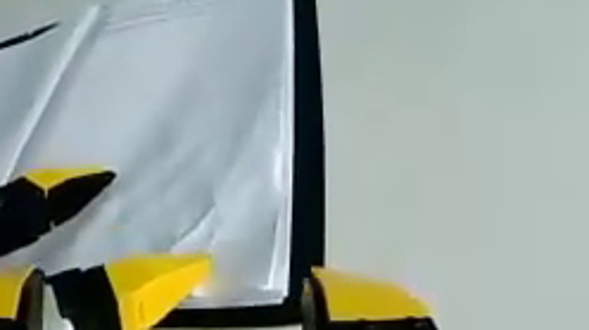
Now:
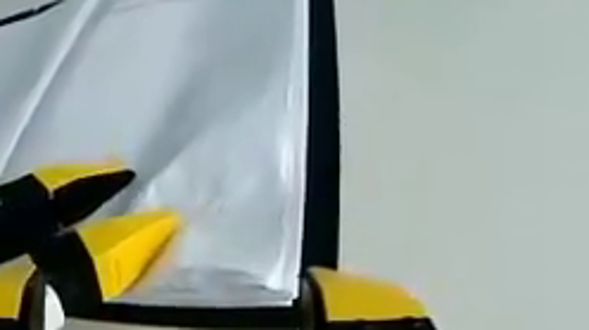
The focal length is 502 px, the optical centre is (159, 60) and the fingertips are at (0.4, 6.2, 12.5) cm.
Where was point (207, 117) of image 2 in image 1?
[200, 130]
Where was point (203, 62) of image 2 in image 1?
[195, 78]
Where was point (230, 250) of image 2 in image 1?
[228, 255]
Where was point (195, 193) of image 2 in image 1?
[193, 202]
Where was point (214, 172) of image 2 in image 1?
[210, 181]
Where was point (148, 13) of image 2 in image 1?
[140, 33]
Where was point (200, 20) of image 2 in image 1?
[191, 38]
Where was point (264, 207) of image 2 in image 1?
[259, 214]
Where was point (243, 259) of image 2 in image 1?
[240, 263]
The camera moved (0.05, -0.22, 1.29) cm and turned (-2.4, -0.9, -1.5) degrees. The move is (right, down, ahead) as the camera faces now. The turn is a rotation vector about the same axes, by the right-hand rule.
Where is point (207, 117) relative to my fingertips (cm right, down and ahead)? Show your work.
In image 1: (200, 130)
Lens distortion: small
Without the rotation = (200, 130) rotated by (2.4, 0.9, 1.5) degrees = (206, 110)
Disparity in y = 110 - 117 = -7 px, too small to triangulate
Depth: about 25.8 cm
Right of the camera = (x - centre x) * depth / focal length = (207 - 159) * 25.8 / 502 = 2.5 cm
Down from the camera = (y - centre y) * depth / focal length = (117 - 60) * 25.8 / 502 = 2.9 cm
Offset = (right, down, depth) - fingertips = (2.5, 2.9, 25.8) - (0.4, 6.2, 12.5) = (2.1, -3.3, 13.3) cm
Between the fingers? no
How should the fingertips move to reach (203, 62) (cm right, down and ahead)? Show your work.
In image 1: (195, 78)
Lens distortion: small
Without the rotation = (195, 78) rotated by (2.4, 0.9, 1.5) degrees = (203, 58)
Disparity in y = 58 - 62 = -4 px, too small to triangulate
Depth: about 30.1 cm
Right of the camera = (x - centre x) * depth / focal length = (203 - 159) * 30.1 / 502 = 2.6 cm
Down from the camera = (y - centre y) * depth / focal length = (62 - 60) * 30.1 / 502 = 0.1 cm
Offset = (right, down, depth) - fingertips = (2.6, 0.1, 30.1) - (0.4, 6.2, 12.5) = (2.2, -6.1, 17.6) cm
Between the fingers? no
